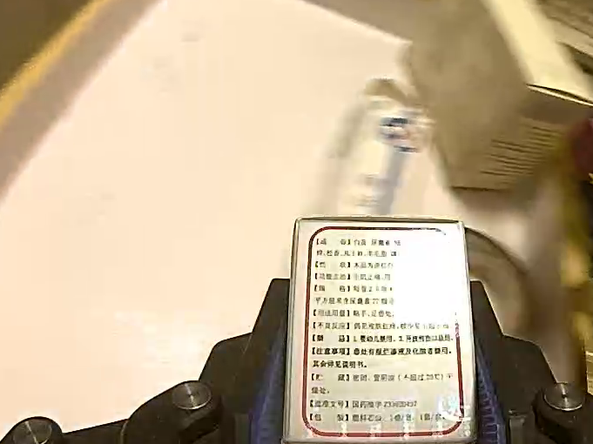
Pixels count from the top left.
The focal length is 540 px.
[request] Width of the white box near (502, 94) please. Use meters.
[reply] 0.075 meters
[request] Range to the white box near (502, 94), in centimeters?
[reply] 22.9 centimeters
